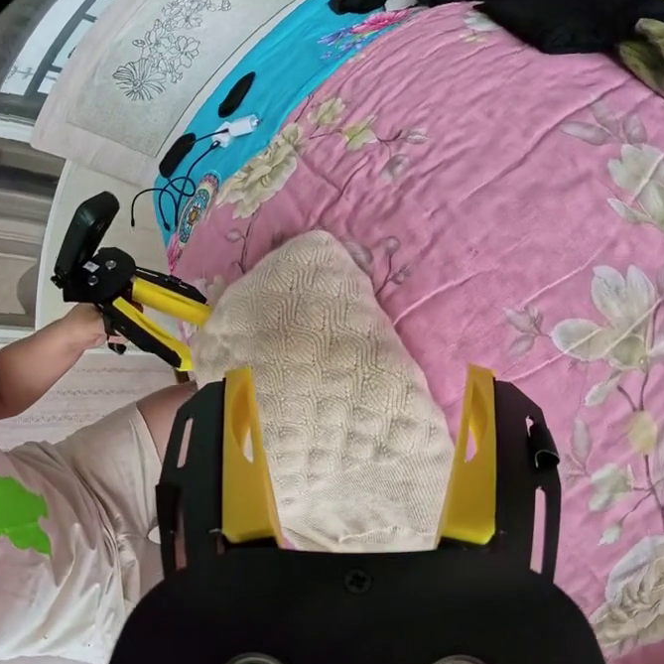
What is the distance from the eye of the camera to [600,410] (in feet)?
0.486

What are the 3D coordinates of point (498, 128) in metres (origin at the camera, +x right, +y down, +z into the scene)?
(0.164, -0.215, 0.210)

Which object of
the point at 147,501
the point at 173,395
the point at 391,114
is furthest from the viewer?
the point at 173,395

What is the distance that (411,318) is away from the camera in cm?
24.5

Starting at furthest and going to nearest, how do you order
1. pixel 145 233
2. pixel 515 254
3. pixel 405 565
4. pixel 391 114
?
pixel 145 233, pixel 391 114, pixel 515 254, pixel 405 565

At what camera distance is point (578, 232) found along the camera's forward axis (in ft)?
0.548

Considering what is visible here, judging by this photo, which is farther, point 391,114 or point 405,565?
point 391,114

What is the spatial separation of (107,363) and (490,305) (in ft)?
6.084

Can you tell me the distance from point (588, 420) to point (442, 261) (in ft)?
0.615

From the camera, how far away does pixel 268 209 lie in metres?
0.380

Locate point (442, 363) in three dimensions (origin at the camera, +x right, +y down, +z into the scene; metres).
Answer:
(0.095, 0.026, 0.226)

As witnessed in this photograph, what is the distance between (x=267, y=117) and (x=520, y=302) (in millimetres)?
575

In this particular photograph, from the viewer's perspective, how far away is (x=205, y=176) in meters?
0.551

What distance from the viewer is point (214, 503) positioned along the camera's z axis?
61 mm

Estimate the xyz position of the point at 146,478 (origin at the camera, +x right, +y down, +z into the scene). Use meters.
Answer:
(-0.368, 0.271, 0.421)

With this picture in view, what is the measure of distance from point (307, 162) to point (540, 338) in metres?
0.367

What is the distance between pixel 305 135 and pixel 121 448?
0.626 metres

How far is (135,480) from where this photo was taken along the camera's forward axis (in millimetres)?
403

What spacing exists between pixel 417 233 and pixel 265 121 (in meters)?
0.456

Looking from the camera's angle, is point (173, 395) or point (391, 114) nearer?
point (391, 114)

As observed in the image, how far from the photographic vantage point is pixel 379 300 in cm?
26.5

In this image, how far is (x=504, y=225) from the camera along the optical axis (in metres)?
0.205

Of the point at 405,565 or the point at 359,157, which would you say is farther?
the point at 359,157
